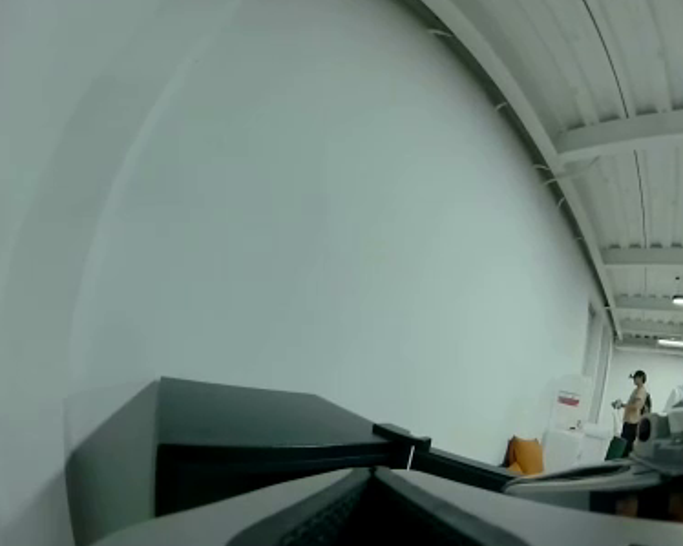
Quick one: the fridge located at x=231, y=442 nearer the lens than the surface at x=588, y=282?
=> Yes.
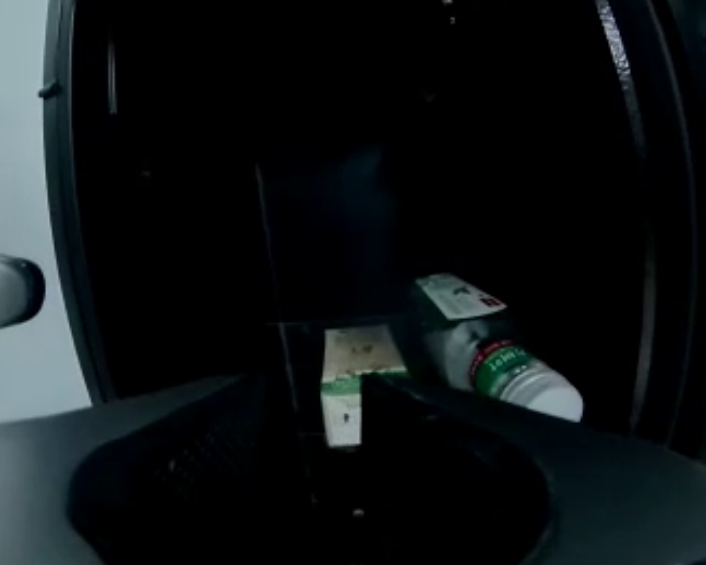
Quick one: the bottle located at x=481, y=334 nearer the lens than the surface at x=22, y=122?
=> Yes.
